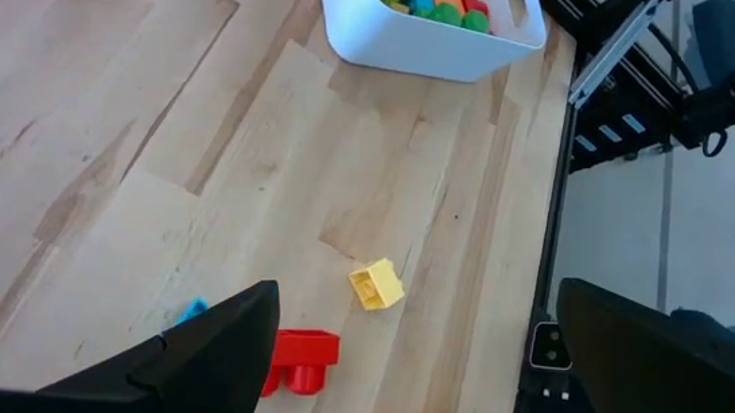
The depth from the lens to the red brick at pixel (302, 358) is 0.27 m.
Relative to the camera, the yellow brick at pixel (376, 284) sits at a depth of 0.31 m.
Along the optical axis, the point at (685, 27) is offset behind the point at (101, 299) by 2.41 m.
